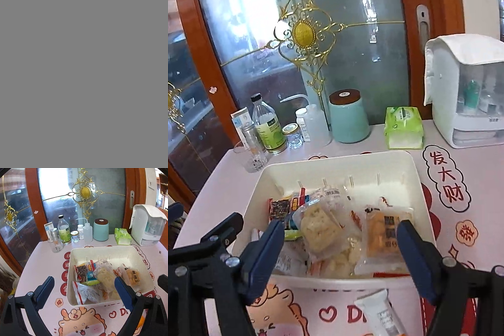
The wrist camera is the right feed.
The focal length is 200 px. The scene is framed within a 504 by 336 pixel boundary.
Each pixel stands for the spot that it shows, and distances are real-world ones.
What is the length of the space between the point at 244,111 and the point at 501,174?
81.3cm

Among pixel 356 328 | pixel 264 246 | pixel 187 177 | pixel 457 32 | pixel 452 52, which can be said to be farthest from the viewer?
pixel 187 177

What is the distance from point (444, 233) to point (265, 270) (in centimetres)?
33.8

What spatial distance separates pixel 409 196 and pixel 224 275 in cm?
36.0

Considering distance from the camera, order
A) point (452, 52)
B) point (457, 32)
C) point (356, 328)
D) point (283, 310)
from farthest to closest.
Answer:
point (457, 32)
point (452, 52)
point (283, 310)
point (356, 328)

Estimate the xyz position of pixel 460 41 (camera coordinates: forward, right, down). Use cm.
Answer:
(28.9, 27.0, -27.9)

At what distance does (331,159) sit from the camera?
1.291ft

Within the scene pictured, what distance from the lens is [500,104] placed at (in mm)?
349

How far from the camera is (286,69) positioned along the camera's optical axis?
0.535 m

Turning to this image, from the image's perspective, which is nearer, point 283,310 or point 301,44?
point 283,310

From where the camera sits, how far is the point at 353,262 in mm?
289

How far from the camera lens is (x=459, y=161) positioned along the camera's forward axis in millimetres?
427

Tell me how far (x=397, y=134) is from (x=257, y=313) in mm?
515

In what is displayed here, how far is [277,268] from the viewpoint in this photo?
271mm

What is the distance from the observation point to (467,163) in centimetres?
41.7

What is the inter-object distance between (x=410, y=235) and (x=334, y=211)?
0.910 ft

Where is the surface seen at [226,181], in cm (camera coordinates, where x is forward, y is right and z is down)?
(56.4, -36.1, 4.5)

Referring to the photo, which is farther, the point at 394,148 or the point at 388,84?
the point at 388,84

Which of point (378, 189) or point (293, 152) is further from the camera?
point (293, 152)

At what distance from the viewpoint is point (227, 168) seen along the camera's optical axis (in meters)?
0.622

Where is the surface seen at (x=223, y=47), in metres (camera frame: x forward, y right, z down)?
(0.466, -0.370, -0.396)

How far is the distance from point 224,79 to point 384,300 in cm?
74.1

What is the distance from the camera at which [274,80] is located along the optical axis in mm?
558
